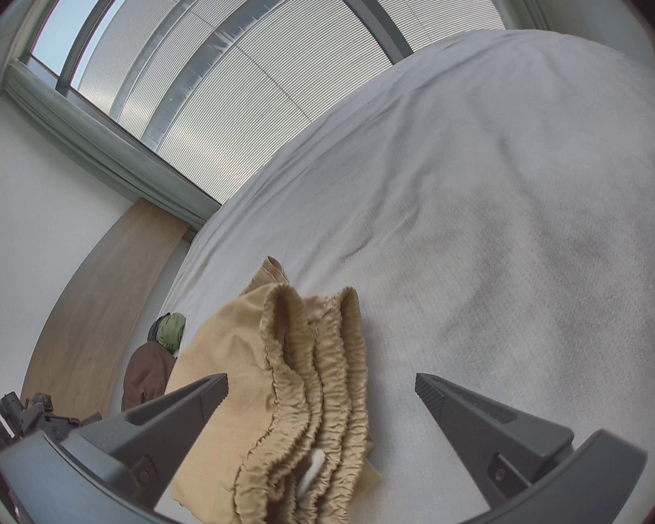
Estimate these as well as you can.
closer one? the point at (x=436, y=329) / the point at (x=266, y=369)
Answer:
the point at (x=436, y=329)
What is the distance between the camera and the point at (x=493, y=297)?
Answer:
~90 mm
Looking at this photo, what's the depth of the point at (x=300, y=315)?
Answer:
~127 mm
